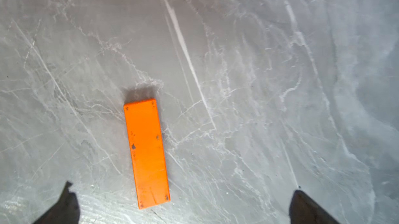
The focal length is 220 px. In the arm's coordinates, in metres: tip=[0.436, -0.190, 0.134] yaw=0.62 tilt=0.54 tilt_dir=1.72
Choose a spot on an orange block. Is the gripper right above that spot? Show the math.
Orange block: at (147, 154)
Spot straight below the gripper: (157, 140)
Error right in the picture ≈ -0.009 m
Error up in the picture ≈ -0.011 m
Picture right, in the arm's axes = (cos(yaw), sin(yaw)) = (cos(0.62), sin(0.62)) = (0.814, 0.581)
Picture up, in the arm's axes = (-sin(yaw), cos(yaw)) = (-0.581, 0.814)
Move = error right · picture right + error up · picture up = -0.009 · (0.814, 0.581) + (-0.011) · (-0.581, 0.814) = (-0.001, -0.014) m
Goal = tip + move = (0.436, -0.190) + (-0.001, -0.014) = (0.435, -0.204) m
Distance to move = √((-0.001)² + (-0.014)²) = 0.014 m
Lined up (within 0.02 m)? 0.014 < 0.02, so yes
